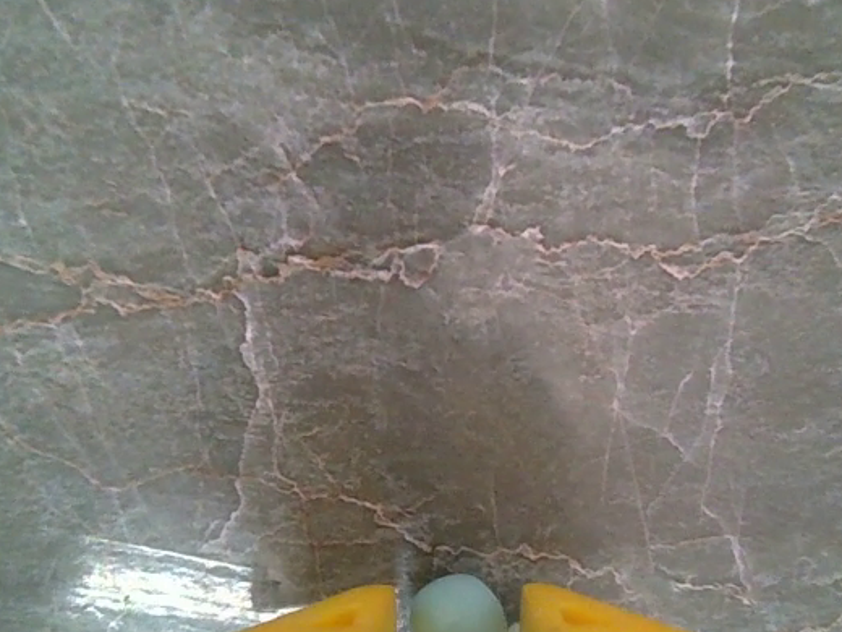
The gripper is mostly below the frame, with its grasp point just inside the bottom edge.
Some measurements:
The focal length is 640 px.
[INFO] the tiny pale bluish earbud at column 457, row 619 depth estimate: 3.7 inches
